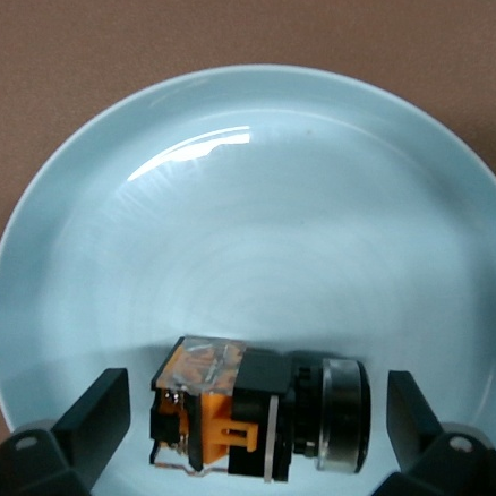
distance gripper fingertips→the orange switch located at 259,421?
3.6 cm.
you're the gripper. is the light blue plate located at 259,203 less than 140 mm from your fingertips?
Yes.
